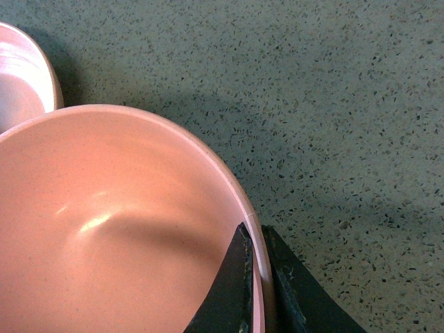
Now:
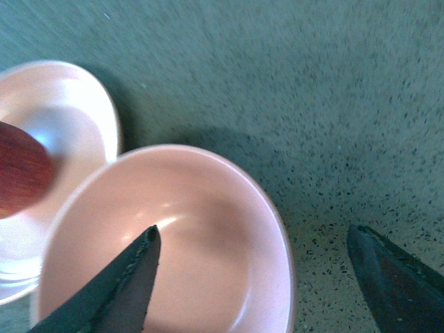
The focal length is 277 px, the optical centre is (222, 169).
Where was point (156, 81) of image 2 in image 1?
[108, 49]
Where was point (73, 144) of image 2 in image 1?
[9, 117]
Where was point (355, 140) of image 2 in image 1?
[321, 119]
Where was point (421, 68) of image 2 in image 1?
[393, 43]
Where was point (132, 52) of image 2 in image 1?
[83, 16]
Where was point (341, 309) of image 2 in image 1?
hidden
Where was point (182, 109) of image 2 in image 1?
[135, 81]
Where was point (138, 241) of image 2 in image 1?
on the gripper
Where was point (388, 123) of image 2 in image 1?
[357, 101]
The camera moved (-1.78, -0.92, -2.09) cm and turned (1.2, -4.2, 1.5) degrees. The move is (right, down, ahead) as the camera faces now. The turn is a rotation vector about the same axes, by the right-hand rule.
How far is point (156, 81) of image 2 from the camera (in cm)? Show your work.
Same point in image 1: (108, 49)
Lens distortion: small
Without the rotation = (108, 49) rotated by (-1.2, 4.2, -1.5) degrees = (129, 62)
Shift in x = 129 − 156 = -27 px
Pixels from centre = 129 − 222 = -93 px
Depth = (focal length × move right − pixels from centre × move ahead) / shift = (277 × (-1.78) − (-93) × (-2.09)) / (-27) = (-493.06 − 194.37) / (-27) = -687.43 / (-27) = 25.5 cm
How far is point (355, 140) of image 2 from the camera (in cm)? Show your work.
Same point in image 1: (321, 119)
Lens distortion: small
Without the rotation = (321, 119) rotated by (-1.2, 4.2, -1.5) degrees = (343, 121)
Shift in y = 121 − 140 = -19 px
Pixels from centre = 121 − 169 = -48 px
Depth = (focal length × move down − pixels from centre × move ahead) / shift = (277 × (-0.92) − (-48) × (-2.09)) / (-19) = (-254.84 − 100.32) / (-19) = -355.16 / (-19) = 18.7 cm
